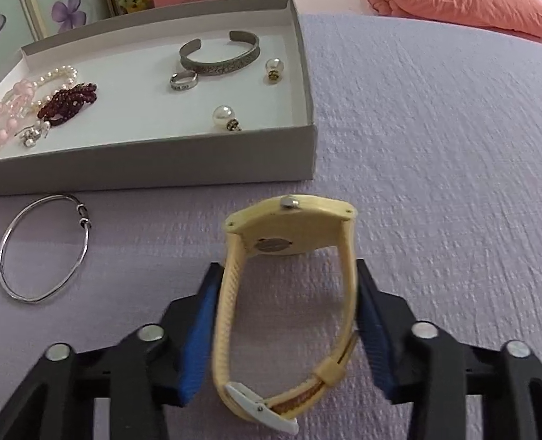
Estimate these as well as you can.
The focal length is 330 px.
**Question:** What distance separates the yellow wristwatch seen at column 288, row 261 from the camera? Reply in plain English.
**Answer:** The distance between the lens and the yellow wristwatch seen at column 288, row 261 is 138mm.

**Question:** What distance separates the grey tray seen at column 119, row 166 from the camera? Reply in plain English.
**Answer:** The distance between the lens and the grey tray seen at column 119, row 166 is 147mm.

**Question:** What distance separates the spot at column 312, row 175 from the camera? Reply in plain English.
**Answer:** The distance between the lens and the spot at column 312, row 175 is 156mm.

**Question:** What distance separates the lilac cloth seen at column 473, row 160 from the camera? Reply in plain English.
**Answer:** The distance between the lens and the lilac cloth seen at column 473, row 160 is 164mm.

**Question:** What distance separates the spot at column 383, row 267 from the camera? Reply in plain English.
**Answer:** The distance between the lens and the spot at column 383, row 267 is 133mm.

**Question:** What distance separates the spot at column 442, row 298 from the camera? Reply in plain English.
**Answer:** The distance between the lens and the spot at column 442, row 298 is 121mm.

